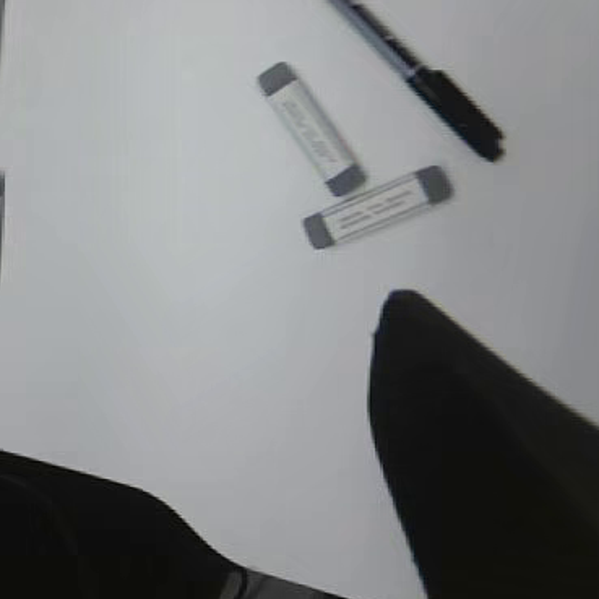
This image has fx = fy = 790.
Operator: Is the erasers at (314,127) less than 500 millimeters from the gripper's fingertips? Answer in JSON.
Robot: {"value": true}
